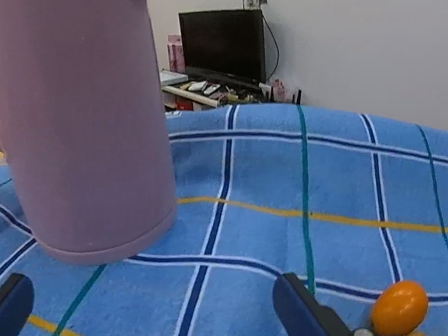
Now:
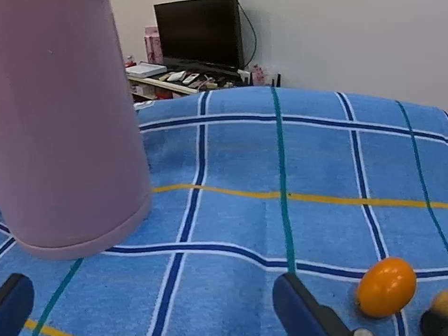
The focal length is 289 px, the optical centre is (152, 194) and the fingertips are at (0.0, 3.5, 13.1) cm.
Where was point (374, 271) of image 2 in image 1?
[389, 293]
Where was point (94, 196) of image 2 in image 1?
[122, 204]
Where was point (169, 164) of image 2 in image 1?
[194, 176]
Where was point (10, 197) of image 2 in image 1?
[34, 198]
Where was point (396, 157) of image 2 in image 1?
[414, 182]
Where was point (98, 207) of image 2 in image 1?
[126, 215]
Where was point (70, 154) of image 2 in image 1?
[103, 160]
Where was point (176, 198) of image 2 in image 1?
[201, 210]
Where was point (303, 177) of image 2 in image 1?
[325, 197]
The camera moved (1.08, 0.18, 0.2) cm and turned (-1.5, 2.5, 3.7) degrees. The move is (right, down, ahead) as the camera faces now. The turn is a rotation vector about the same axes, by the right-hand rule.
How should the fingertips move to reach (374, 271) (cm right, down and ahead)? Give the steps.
In image 1: (389, 293)
Lens distortion: too large to triangulate
Depth ≈ 12.6 cm
Right of the camera ≈ 12.8 cm
Down from the camera ≈ 4.5 cm
From the fingertips = (right, down, depth) - fingertips = (12.8, 4.5, 12.6) - (0.0, 3.5, 13.1) = (12.8, 1.0, -0.5) cm
Is that point where the fingertips would close? no
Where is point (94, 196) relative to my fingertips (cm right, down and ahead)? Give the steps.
In image 1: (122, 204)
Lens distortion: small
With the camera's turn undone = (122, 204) rotated by (1.5, -2.5, -3.7) degrees = (110, 199)
Parallax in x = 110 - 94 = 16 px
Pixels from centre = 110 - 152 = -42 px
Depth = (focal length * move right - pixels from centre * move ahead) / parallax = (289 * 1.08 - (-42) * 0.2) / 16 = (312.12 - (-8.4)) / 16 = 320.52 / 16 = 20.0 cm
Right of the camera = (x - centre x) * depth / focal length = (94 - 152) * 20.0 / 289 = -4.0 cm
Down from the camera = (y - centre y) * depth / focal length = (196 - 194) * 20.0 / 289 = 0.1 cm
From the fingertips = (right, down, depth) - fingertips = (-4.0, 0.1, 20.0) - (0.0, 3.5, 13.1) = (-4.0, -3.4, 6.9) cm
Is that point where the fingertips would close? no
